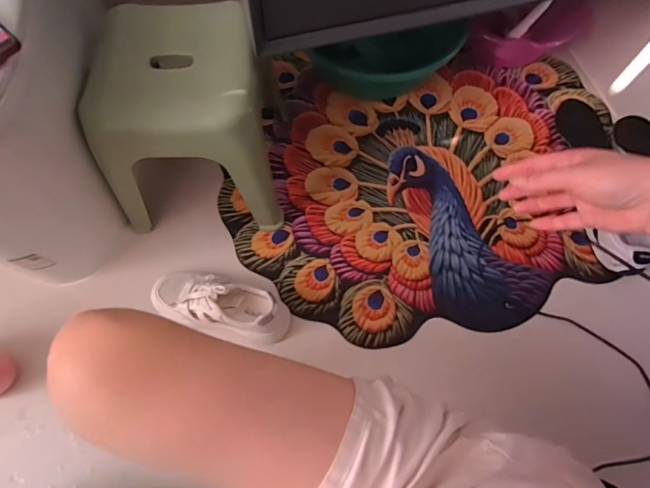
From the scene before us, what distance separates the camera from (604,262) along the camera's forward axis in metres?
0.89

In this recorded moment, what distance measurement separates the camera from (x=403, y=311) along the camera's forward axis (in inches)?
31.35

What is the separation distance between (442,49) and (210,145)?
0.67 metres

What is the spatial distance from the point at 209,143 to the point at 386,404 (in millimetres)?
432

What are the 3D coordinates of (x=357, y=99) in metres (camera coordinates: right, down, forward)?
(0.075, -0.346, 1.009)

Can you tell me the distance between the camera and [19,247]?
64.7 centimetres

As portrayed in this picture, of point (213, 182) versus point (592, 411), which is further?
point (213, 182)

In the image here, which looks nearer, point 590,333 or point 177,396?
point 177,396

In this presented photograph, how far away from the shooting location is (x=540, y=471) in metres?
0.33

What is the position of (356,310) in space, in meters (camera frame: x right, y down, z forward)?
(0.059, 0.127, 0.789)

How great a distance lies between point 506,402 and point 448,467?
426 millimetres

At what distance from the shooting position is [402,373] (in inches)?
29.21

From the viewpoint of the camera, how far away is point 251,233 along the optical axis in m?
0.85

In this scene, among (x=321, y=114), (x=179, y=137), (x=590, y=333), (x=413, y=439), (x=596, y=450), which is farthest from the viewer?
(x=321, y=114)

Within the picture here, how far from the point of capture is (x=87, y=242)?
0.75m

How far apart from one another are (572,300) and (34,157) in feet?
3.17

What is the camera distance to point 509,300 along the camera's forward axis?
811mm

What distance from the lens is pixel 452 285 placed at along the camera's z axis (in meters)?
0.82

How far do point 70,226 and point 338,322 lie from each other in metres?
0.52

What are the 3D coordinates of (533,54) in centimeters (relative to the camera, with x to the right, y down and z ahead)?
(47.0, -43.1, 98.5)

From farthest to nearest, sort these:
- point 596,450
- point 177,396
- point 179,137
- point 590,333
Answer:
point 590,333, point 596,450, point 179,137, point 177,396

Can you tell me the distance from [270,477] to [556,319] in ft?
2.16

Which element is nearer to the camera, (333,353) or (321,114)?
(333,353)
